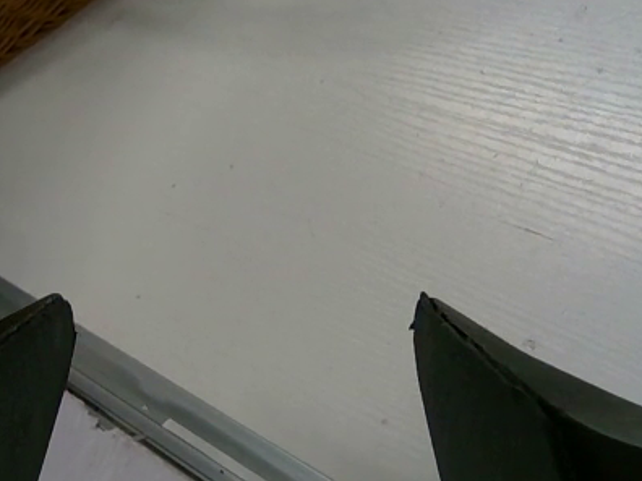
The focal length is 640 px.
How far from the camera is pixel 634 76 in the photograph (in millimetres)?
298

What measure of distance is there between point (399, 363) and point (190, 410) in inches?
5.18

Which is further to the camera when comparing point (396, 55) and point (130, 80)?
point (130, 80)

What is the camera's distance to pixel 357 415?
33.1 cm

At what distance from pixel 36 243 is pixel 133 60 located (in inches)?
5.69

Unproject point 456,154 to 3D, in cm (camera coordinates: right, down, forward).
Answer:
(6.7, -4.3, 32.5)

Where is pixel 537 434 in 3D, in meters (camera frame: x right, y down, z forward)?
(0.028, 0.025, 0.084)

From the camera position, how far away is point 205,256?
0.376 metres

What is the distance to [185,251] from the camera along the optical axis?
38.1 centimetres

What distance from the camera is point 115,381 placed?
1.294 ft

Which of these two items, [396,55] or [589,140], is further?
[396,55]

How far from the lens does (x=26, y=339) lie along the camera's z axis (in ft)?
0.382

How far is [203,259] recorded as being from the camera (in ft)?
1.235

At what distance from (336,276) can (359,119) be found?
8.6 centimetres

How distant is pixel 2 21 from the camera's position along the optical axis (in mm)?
414

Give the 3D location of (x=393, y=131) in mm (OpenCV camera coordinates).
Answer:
(37, -57, 339)

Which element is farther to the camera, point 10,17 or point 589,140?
point 10,17

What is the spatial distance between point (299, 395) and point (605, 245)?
16.9 centimetres

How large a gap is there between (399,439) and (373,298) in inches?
2.81

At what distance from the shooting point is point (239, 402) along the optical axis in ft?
1.175

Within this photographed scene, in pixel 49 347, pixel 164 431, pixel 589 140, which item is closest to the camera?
pixel 49 347

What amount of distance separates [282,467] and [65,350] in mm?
232

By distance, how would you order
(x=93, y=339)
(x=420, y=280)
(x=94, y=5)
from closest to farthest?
(x=420, y=280) < (x=93, y=339) < (x=94, y=5)
